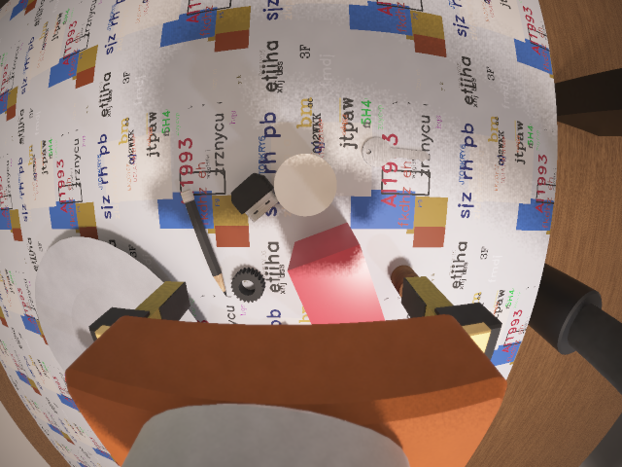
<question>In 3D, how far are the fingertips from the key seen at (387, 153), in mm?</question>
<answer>126 mm</answer>
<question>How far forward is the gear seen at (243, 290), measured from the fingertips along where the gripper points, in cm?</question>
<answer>8.0 cm</answer>
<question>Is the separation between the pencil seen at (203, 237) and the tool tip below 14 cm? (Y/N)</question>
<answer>Y</answer>
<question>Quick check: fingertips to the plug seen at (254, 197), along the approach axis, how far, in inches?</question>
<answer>2.9 in</answer>
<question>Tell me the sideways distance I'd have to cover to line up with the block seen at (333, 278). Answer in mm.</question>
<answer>right 22 mm</answer>
